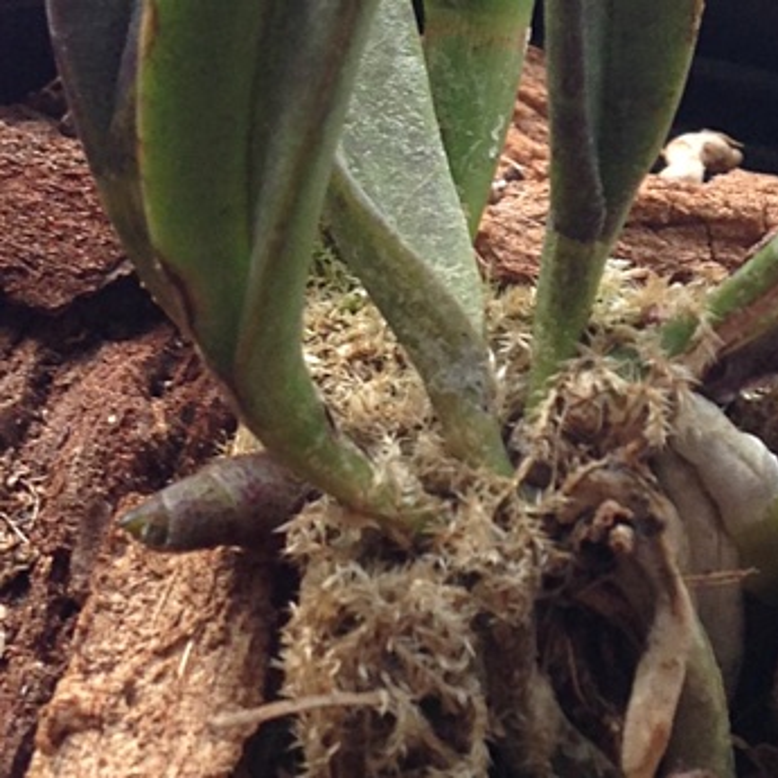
The true width of the green stem at 420,323 is 6mm.
